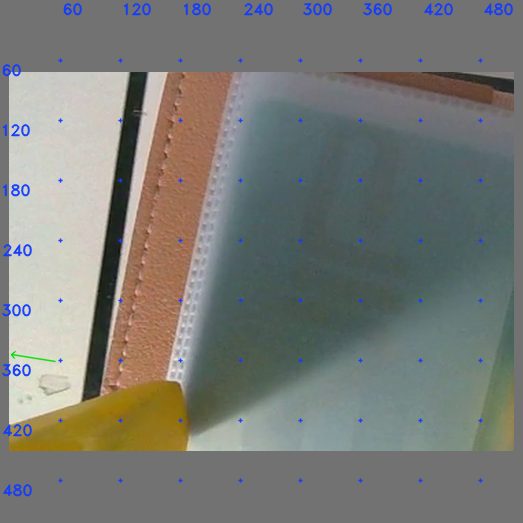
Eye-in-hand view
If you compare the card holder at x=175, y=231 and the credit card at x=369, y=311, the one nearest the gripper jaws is the credit card.
